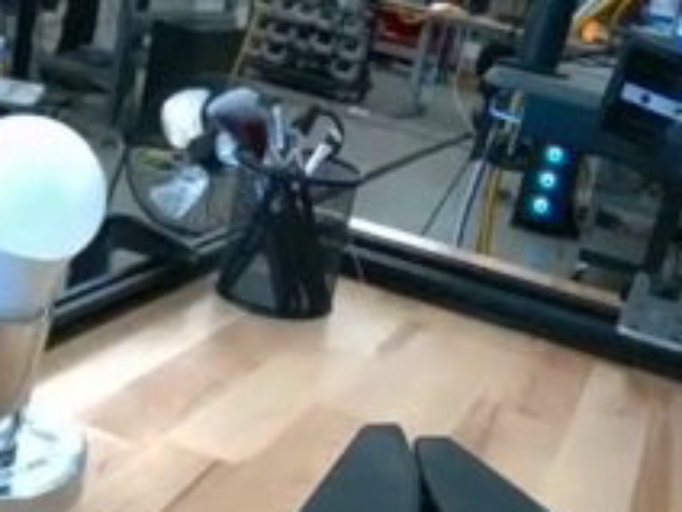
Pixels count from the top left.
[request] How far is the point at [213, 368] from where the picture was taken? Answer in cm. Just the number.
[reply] 45.6
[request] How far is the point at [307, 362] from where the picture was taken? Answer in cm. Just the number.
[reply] 47.7
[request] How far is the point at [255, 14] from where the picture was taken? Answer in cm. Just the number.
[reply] 346.6
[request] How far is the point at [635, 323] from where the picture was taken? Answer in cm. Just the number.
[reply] 57.7
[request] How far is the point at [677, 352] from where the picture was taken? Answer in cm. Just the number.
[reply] 55.4
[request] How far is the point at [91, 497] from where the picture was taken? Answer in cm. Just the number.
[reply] 36.4
